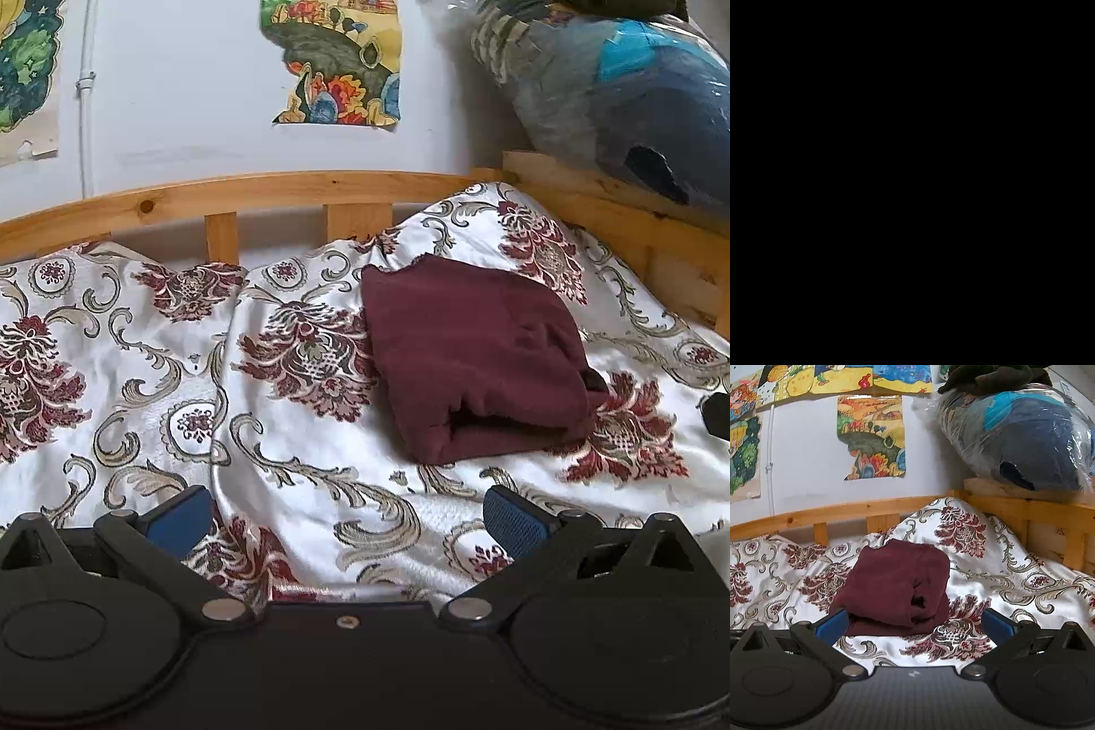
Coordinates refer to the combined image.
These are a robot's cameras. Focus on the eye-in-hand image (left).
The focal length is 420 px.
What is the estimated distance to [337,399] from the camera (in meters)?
0.389

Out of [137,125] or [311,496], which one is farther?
[137,125]

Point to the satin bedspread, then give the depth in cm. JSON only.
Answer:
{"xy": [286, 450], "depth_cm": 33.0}

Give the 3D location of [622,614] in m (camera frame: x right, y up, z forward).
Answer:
(0.042, -0.039, 0.049)

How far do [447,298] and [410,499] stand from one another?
24.6cm

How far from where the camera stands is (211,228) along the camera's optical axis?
0.553m

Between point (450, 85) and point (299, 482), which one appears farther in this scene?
point (450, 85)

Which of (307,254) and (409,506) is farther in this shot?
(307,254)

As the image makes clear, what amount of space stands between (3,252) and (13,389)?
28.6cm

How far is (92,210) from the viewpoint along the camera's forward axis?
46.0 centimetres

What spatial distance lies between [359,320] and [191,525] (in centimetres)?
35.1

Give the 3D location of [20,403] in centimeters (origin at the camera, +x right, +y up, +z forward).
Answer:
(-30.5, -3.0, 28.0)

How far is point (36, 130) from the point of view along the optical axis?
0.407 meters

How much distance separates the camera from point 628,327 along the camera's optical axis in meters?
0.483

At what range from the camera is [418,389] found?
31.0 centimetres

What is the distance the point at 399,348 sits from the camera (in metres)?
0.371

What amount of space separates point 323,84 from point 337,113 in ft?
0.198

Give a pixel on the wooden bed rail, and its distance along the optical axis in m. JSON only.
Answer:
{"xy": [230, 197], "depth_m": 0.547}

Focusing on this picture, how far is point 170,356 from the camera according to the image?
0.416 metres
